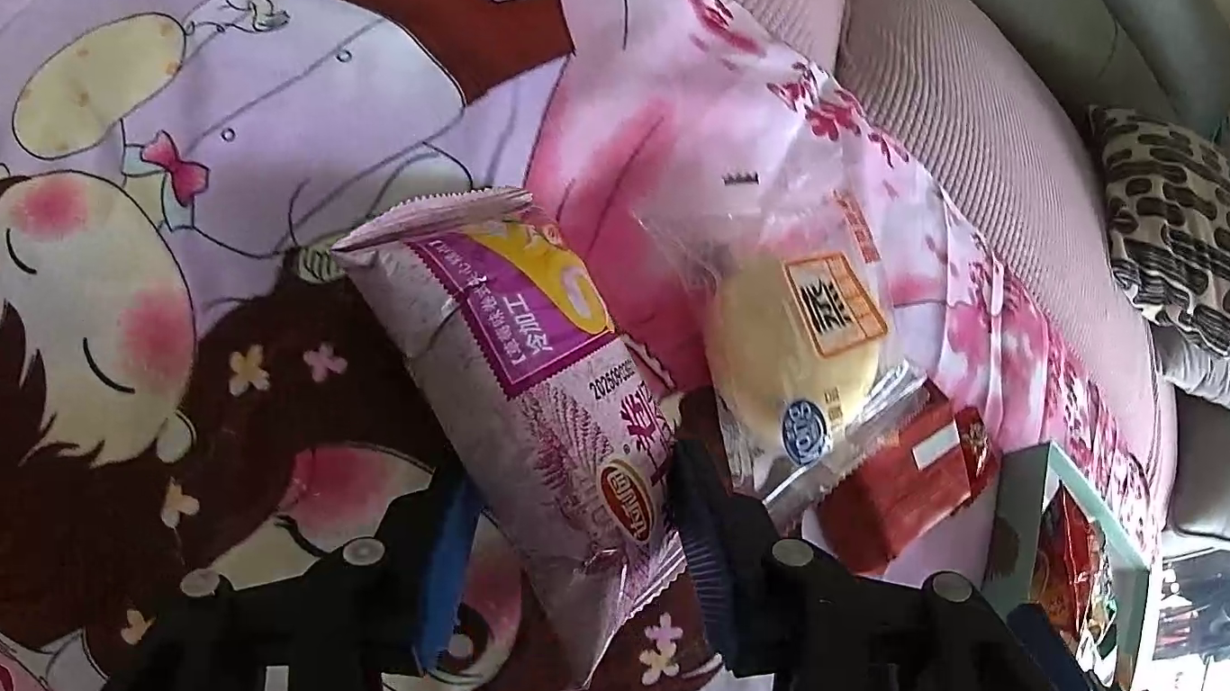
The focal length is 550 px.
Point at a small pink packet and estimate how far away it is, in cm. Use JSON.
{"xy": [501, 325], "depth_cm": 9.7}
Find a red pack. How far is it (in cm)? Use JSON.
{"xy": [936, 462], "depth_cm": 16.2}
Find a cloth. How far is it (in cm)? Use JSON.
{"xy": [115, 373], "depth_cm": 10.6}
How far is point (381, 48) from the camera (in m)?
0.15
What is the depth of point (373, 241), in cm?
9.9
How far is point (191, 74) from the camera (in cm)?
12.8
